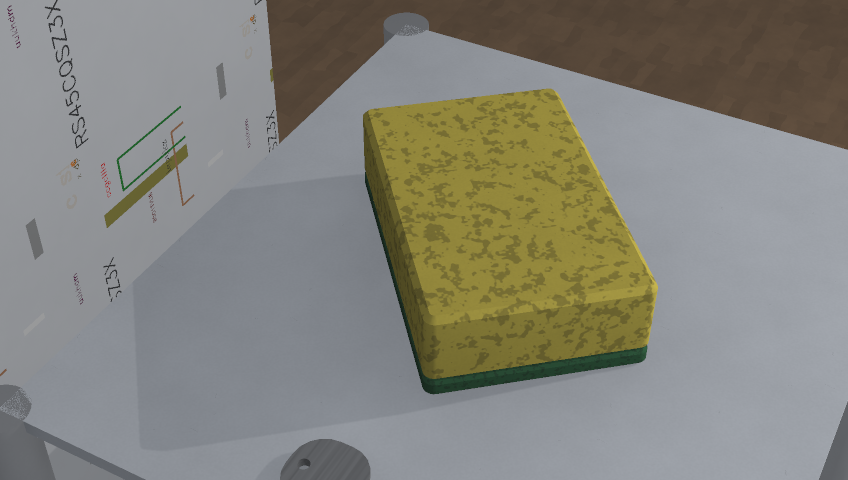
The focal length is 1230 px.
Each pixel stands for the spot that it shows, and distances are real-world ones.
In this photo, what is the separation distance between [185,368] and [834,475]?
0.330 m

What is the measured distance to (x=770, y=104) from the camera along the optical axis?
2255 millimetres

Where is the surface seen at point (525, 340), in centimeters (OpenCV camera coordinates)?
(3.1, 3.1, 37.5)

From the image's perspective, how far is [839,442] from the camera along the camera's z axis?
0.559 meters

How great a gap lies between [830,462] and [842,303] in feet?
0.591

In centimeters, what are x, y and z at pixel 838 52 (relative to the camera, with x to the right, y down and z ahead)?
(80.6, -36.4, 239.1)

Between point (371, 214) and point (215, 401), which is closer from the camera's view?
point (215, 401)

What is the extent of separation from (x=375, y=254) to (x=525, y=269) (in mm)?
73

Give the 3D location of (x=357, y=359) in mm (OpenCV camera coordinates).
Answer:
(-21, 38, 395)

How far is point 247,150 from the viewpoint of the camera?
0.941m

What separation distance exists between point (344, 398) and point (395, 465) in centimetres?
3.1

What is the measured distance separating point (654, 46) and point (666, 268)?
6.717 ft

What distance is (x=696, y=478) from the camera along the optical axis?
359 mm

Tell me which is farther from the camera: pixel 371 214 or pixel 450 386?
pixel 371 214

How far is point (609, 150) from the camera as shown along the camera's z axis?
0.481 m

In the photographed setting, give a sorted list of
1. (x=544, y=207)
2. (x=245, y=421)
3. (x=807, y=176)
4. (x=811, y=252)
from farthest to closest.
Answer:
(x=807, y=176)
(x=811, y=252)
(x=544, y=207)
(x=245, y=421)

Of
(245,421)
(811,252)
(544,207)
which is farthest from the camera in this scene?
(811,252)

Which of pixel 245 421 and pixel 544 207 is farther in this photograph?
pixel 544 207

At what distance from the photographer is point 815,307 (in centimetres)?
41.4

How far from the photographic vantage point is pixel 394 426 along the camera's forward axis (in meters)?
0.374

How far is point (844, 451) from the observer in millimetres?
562

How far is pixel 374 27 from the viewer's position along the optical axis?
2455 mm

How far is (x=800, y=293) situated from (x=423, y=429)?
5.59 inches
